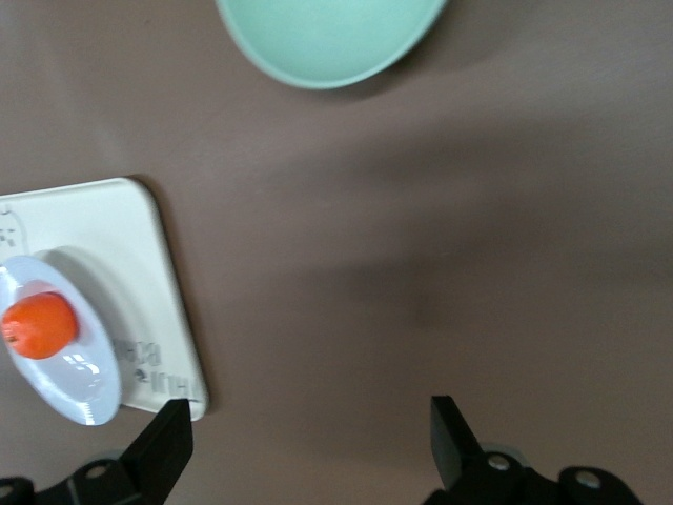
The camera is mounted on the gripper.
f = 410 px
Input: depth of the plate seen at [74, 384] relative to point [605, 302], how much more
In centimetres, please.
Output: approximately 31.9cm
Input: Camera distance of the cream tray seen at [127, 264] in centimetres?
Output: approximately 42.1cm
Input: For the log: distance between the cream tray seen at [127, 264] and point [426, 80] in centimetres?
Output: approximately 34.5cm
